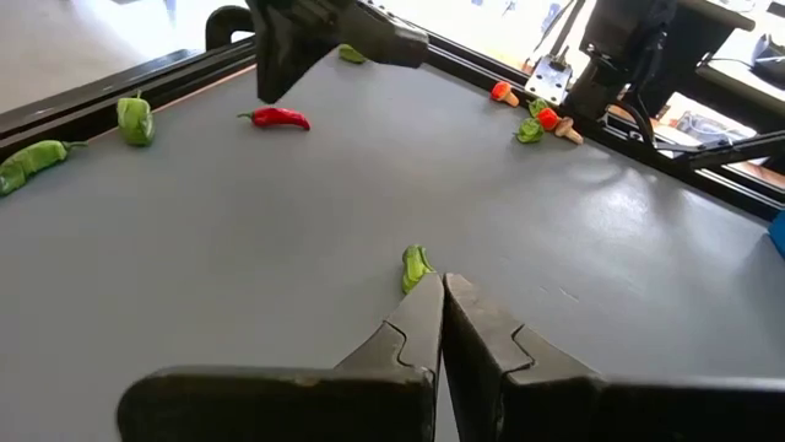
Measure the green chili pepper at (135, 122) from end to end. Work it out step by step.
True span ≈ 3.5 cm
Edge pixels: (130, 99), (141, 145)
Span in pixels = √((141 − 130)² + (145 − 99)²) = 47 px
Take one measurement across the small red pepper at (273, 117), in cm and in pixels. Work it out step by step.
True span ≈ 6.0 cm
Edge pixels: (238, 115), (305, 119)
Span in pixels = √((305 − 238)² + (119 − 115)²) = 67 px
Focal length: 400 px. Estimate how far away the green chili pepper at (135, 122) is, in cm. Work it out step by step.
Depth = focal length × true span / span in pixels = 400 × 3.5 / 47 = 29.8 cm
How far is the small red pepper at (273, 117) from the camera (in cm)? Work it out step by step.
Depth = focal length × true span / span in pixels = 400 × 6.0 / 67 = 35.8 cm
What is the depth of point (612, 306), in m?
0.316
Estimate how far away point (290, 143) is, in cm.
35.0
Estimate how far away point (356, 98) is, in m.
0.431
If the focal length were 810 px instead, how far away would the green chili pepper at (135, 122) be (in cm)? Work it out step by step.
Depth = focal length × true span / span in pixels = 810 × 3.5 / 47 = 60.3 cm
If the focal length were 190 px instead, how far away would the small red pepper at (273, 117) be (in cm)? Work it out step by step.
Depth = focal length × true span / span in pixels = 190 × 6.0 / 67 = 17.0 cm
